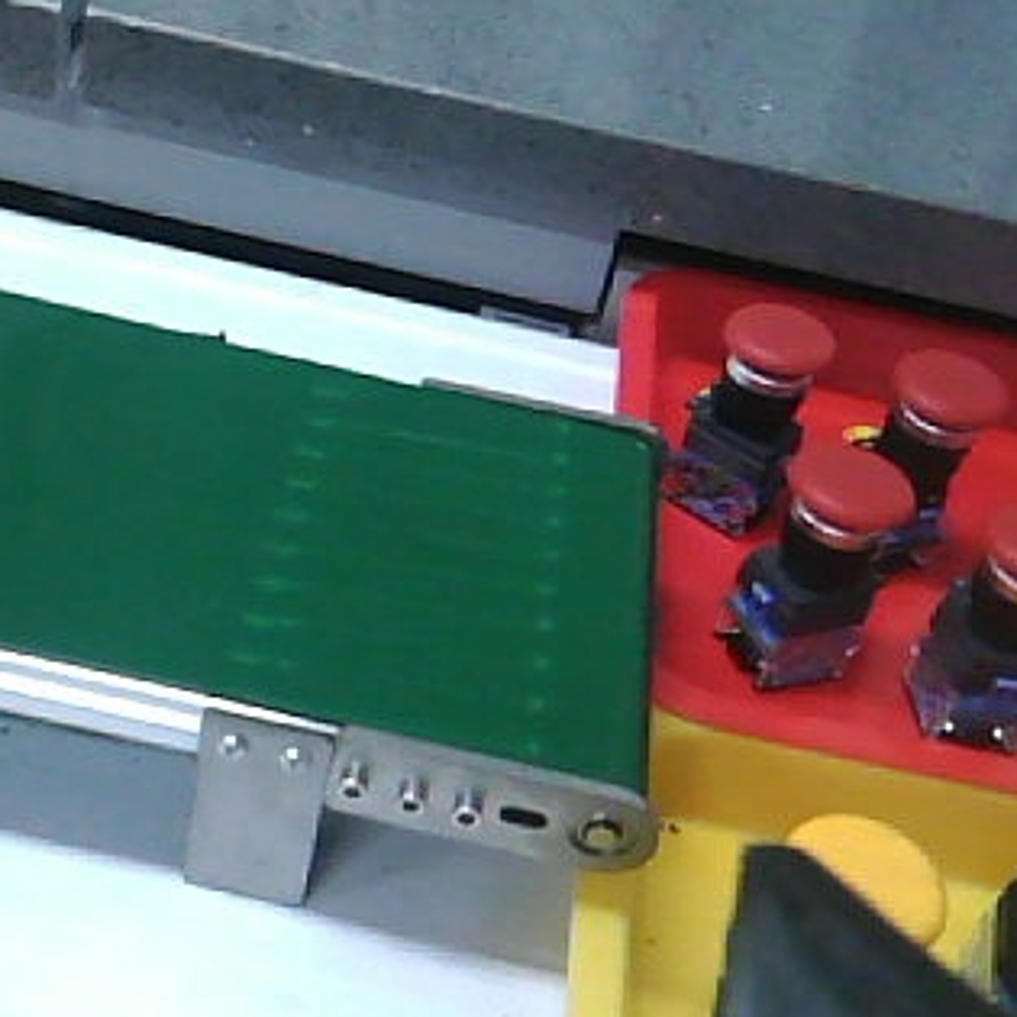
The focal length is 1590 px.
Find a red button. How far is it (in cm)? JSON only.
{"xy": [773, 337], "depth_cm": 53.0}
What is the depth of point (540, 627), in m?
0.421
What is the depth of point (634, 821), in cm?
38.5
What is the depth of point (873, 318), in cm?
62.6
